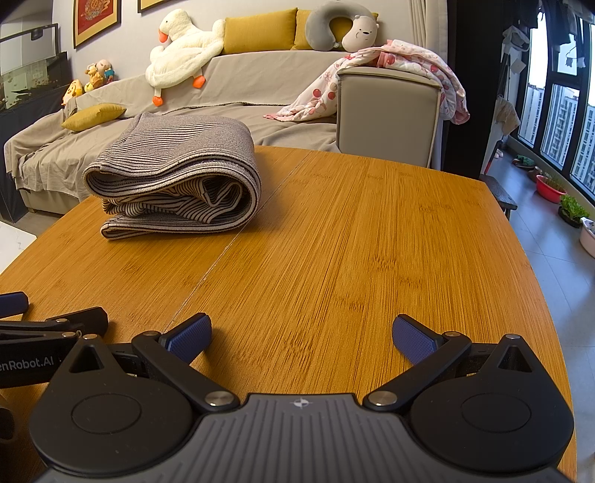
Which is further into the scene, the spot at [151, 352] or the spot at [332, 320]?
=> the spot at [332, 320]
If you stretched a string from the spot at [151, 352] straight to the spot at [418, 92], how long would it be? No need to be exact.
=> 644 mm
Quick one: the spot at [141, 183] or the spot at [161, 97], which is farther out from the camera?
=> the spot at [161, 97]
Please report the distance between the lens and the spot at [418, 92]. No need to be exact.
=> 495 mm
